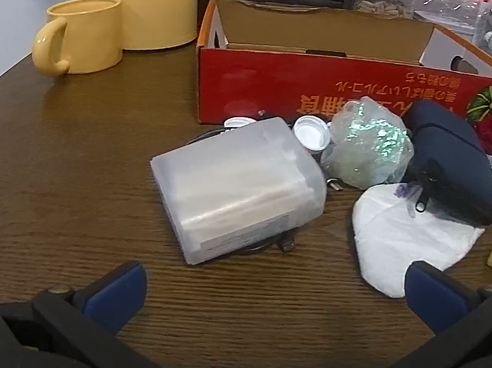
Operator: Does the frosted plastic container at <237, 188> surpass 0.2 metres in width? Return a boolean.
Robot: False
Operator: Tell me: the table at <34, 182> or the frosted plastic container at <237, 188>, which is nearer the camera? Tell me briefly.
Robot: the frosted plastic container
